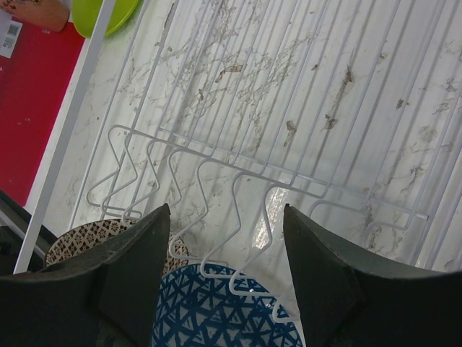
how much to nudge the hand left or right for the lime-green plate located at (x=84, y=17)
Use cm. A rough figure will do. Left: 22 centimeters.
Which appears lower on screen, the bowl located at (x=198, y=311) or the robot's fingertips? The bowl located at (x=198, y=311).
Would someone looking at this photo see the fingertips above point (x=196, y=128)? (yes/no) No.
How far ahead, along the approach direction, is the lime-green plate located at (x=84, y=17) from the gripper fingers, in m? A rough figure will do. 0.38 meters.
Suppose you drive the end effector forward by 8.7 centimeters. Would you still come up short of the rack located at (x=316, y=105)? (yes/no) Yes.
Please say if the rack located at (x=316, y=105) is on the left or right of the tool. Right.
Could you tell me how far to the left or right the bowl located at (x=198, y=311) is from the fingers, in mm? Left: 25 millimeters.
